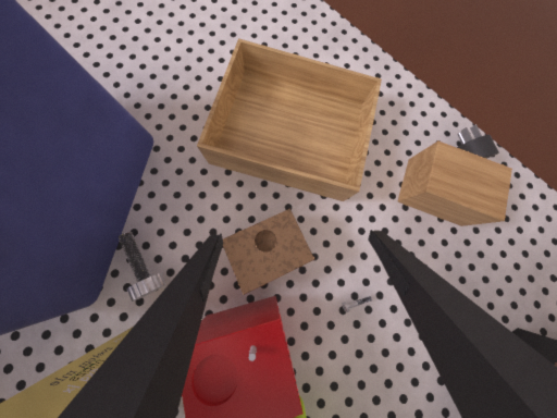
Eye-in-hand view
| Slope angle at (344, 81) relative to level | 90° |
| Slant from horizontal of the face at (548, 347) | 90° |
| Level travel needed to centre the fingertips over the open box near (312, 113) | 13.0 cm |
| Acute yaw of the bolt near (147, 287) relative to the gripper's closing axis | 63° |
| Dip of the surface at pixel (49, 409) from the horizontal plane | 90° |
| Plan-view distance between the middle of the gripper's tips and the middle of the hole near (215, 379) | 10.0 cm |
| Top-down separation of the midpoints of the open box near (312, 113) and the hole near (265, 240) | 13.2 cm |
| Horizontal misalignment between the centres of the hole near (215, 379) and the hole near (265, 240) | 9.4 cm |
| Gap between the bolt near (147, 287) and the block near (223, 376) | 4.8 cm |
